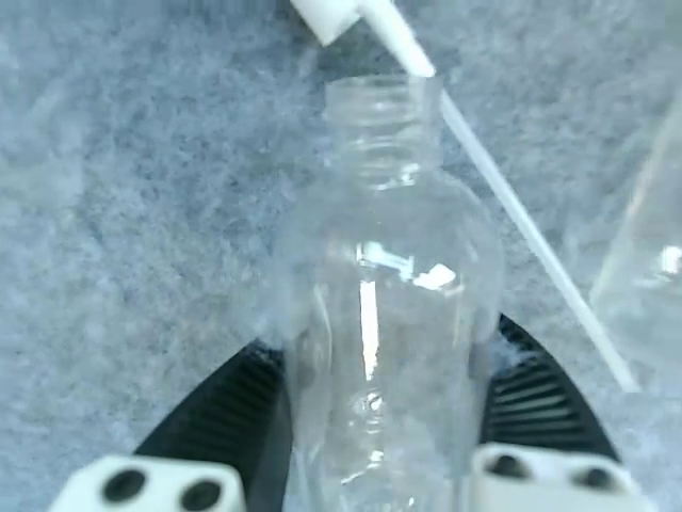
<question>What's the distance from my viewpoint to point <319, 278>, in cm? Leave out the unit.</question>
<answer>13.2</answer>
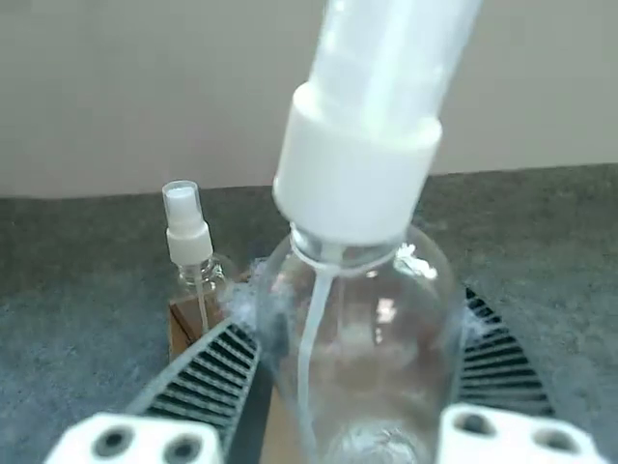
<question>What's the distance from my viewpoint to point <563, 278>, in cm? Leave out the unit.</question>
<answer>31.3</answer>
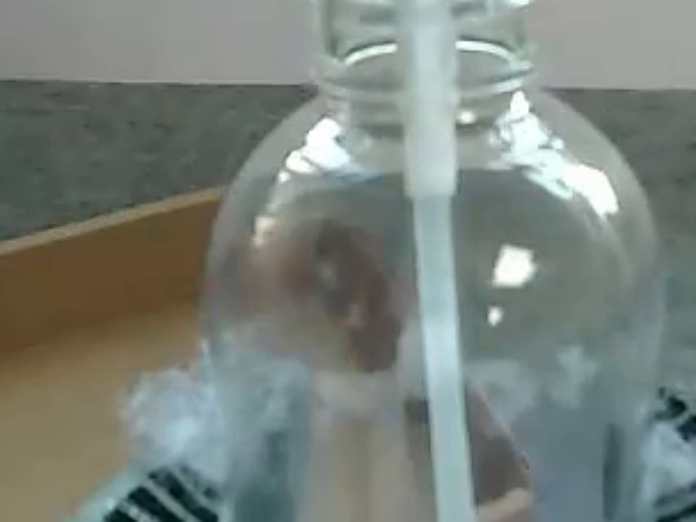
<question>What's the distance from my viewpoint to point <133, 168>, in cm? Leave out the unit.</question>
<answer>42.3</answer>
